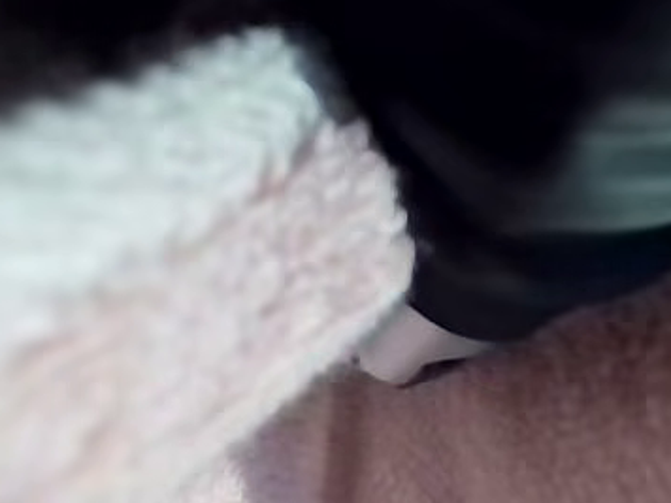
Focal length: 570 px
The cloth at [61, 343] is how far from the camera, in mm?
Around 80 mm.
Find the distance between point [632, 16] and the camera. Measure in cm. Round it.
About 6 cm.
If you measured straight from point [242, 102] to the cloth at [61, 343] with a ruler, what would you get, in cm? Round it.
Looks like 5 cm.
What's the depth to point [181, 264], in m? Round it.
It's 0.09 m away.
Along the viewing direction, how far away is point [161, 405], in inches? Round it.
Somewhere near 4 in.
